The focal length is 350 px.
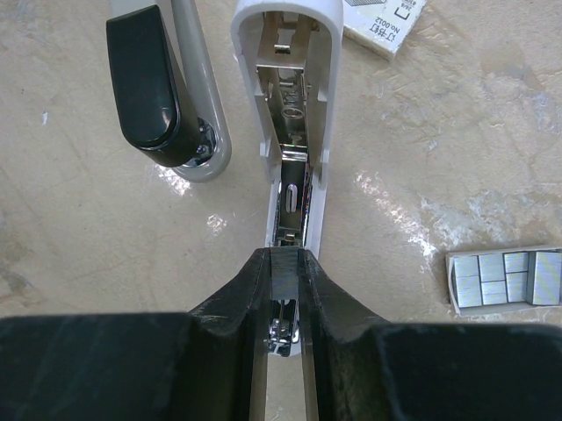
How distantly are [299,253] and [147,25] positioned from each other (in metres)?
0.12

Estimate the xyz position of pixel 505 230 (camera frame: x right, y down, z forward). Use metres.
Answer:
(0.115, 0.008, 0.181)

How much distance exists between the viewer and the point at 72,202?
209 mm

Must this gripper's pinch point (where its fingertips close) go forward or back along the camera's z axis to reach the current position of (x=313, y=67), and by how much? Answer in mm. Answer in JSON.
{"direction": "back", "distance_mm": 52}

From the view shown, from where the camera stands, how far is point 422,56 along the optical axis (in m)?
0.18

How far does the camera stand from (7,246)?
215 mm

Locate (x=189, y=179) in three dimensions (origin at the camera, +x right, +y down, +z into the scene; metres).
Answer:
(-0.056, -0.021, 0.196)

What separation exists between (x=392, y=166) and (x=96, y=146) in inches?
6.83

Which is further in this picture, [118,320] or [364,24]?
[364,24]

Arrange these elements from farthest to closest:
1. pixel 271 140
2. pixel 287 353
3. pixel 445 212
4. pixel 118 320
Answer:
pixel 445 212
pixel 287 353
pixel 271 140
pixel 118 320

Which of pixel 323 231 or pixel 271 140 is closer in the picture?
pixel 271 140

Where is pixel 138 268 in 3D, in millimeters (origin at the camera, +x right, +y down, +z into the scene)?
(-89, 32, 205)

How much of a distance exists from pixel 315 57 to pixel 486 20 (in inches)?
5.59

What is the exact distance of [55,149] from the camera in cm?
20.9

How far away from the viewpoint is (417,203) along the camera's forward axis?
0.19 meters

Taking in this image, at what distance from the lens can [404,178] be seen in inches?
7.35

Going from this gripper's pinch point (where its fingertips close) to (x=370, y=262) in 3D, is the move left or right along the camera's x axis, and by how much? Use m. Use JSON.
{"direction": "right", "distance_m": 0.047}

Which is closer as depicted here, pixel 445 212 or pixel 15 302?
pixel 445 212

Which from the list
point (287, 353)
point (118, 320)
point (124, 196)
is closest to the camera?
point (118, 320)

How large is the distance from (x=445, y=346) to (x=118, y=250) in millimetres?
210

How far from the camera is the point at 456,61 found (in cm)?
18.2

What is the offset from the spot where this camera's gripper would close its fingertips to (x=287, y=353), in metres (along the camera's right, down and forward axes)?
(0.001, 0.048, 0.015)

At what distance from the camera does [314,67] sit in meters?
0.10

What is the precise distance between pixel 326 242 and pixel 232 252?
5.4cm

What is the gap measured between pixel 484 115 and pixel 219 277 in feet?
0.56

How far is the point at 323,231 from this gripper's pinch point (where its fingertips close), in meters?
0.05

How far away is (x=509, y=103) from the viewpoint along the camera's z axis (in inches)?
7.06
